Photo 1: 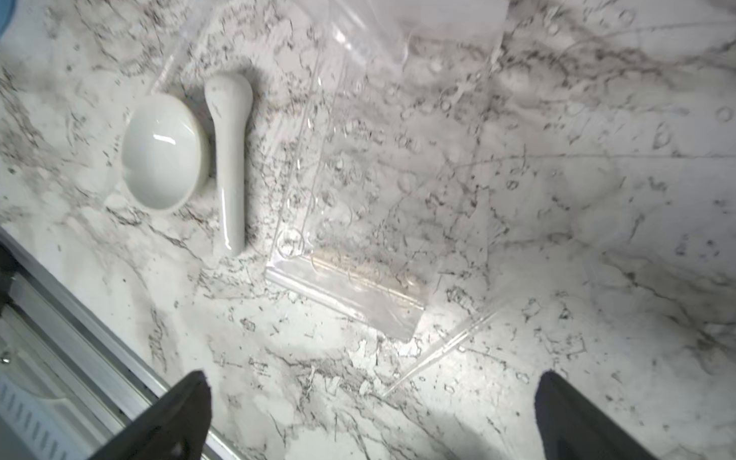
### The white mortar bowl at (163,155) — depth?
20.4 centimeters

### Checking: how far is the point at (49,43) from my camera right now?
24.5 centimeters

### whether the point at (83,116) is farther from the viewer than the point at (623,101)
yep

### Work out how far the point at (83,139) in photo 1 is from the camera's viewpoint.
24.3 centimeters

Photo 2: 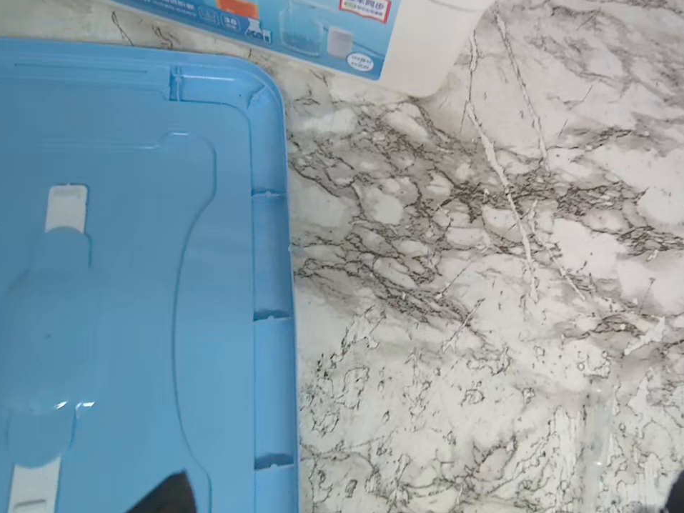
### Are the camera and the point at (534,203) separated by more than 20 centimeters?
yep

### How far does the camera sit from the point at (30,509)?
26.7 centimeters

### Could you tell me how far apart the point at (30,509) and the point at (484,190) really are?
30.9 centimeters

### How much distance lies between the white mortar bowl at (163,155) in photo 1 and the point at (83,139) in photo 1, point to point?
9.1 centimeters

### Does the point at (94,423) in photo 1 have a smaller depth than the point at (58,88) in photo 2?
yep

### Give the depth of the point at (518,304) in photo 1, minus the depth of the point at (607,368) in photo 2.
-15.4 centimeters

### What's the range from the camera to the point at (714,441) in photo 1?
14.6 centimeters

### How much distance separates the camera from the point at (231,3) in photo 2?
30.8 centimeters

